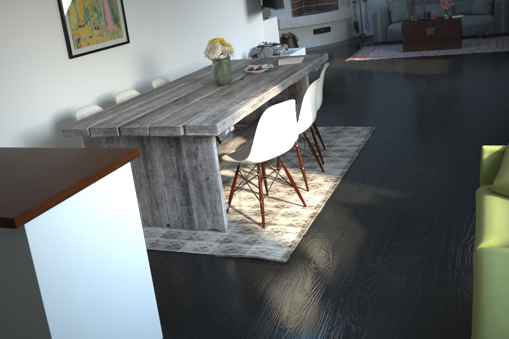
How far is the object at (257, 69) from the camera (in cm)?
477.9
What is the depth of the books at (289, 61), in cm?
506.3
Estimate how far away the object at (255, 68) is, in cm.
499.5
